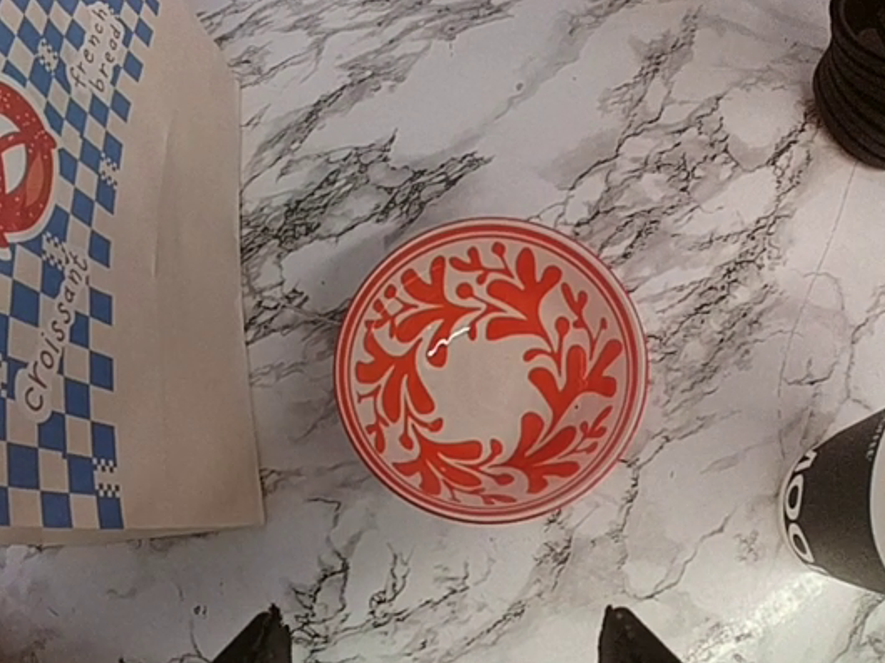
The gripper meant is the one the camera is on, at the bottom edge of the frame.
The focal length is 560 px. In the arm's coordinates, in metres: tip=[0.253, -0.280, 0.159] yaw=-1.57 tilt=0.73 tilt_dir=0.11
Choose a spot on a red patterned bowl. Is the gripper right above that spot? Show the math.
Red patterned bowl: at (491, 369)
Spot straight below the gripper: (478, 567)
Error right in the picture ≈ 0.008 m
Error up in the picture ≈ 0.086 m
Picture right, in the arm's axes = (cos(yaw), sin(yaw)) = (cos(-1.57), sin(-1.57)) = (0.001, -1.000)
Picture up, in the arm's axes = (-sin(yaw), cos(yaw)) = (1.000, 0.001)
Move = error right × picture right + error up × picture up = 0.008 × (0.001, -1.000) + 0.086 × (1.000, 0.001) = (0.086, -0.008) m
Target = tip + move = (0.253, -0.280) + (0.086, -0.008) = (0.339, -0.288) m
Length of the move = √(0.086² + (-0.008)²) = 0.086 m
Lined up (within 0.02 m)? 0.086 ≥ 0.02, so no
